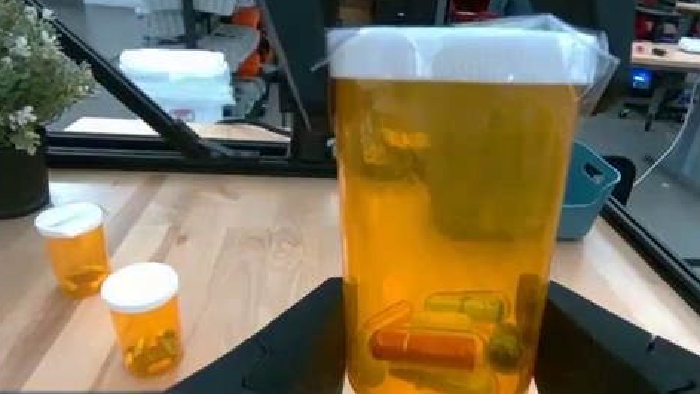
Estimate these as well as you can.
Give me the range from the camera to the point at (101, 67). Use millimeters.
Roughly 549 millimeters from the viewpoint.

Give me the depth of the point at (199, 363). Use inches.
Looks like 13.5 inches.

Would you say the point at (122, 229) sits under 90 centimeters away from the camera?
yes

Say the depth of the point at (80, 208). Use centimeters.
39.5 centimeters from the camera.

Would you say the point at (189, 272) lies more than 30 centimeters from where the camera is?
yes

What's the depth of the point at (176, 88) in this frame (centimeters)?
Roughly 211.3 centimeters from the viewpoint.

